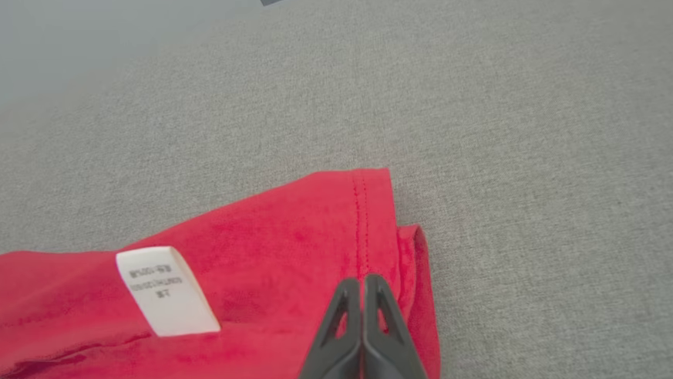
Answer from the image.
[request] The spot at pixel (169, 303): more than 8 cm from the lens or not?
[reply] Yes.
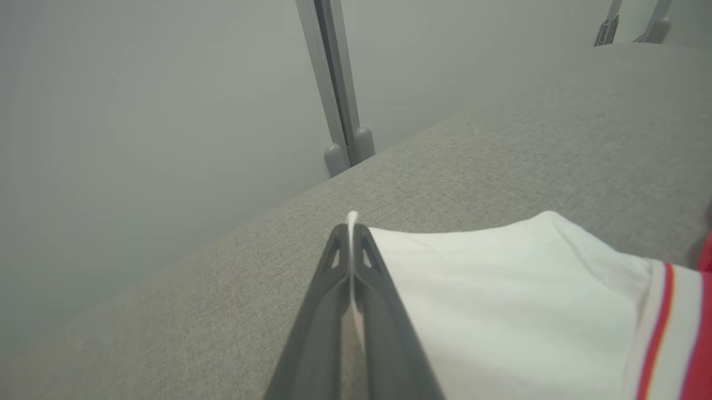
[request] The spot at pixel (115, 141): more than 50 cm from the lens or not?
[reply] No.
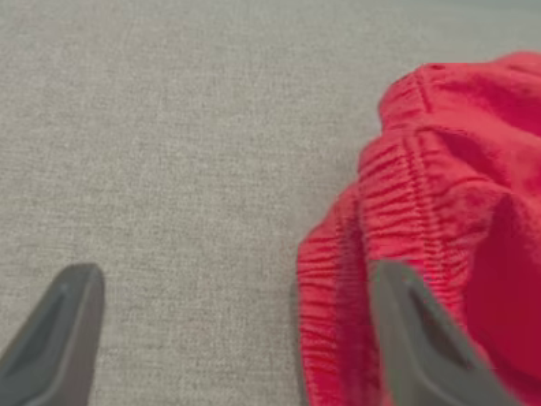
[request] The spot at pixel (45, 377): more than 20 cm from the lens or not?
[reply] No.
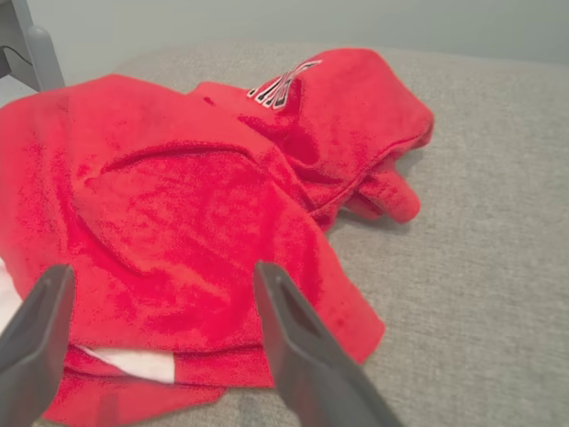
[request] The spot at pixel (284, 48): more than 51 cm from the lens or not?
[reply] No.
